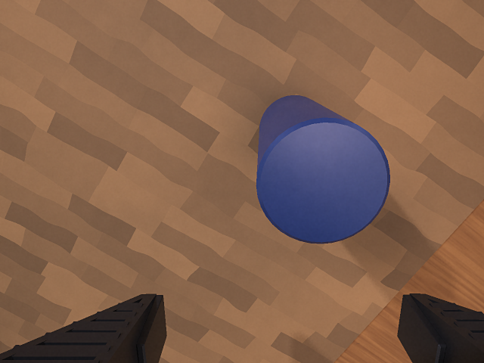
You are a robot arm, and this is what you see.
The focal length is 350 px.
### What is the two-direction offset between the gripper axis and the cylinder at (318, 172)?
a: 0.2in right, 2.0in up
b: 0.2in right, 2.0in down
a

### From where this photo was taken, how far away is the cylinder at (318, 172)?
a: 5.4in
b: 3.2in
b

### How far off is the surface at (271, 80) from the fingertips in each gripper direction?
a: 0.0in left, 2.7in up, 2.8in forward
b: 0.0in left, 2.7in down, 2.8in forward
a

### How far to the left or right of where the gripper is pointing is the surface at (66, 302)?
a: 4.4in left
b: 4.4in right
a

